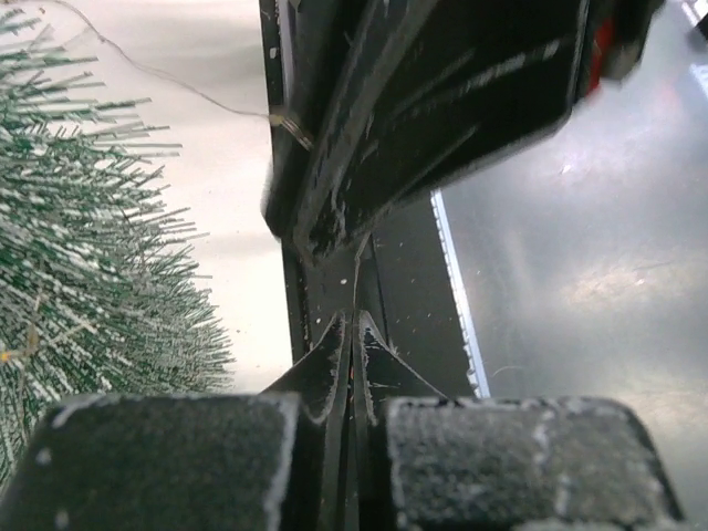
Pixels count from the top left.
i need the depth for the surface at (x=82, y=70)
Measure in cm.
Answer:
~41.7 cm
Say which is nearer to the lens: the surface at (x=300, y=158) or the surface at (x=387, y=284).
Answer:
The surface at (x=300, y=158)
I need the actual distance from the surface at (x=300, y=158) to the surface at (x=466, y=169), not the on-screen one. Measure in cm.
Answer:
~4.4 cm
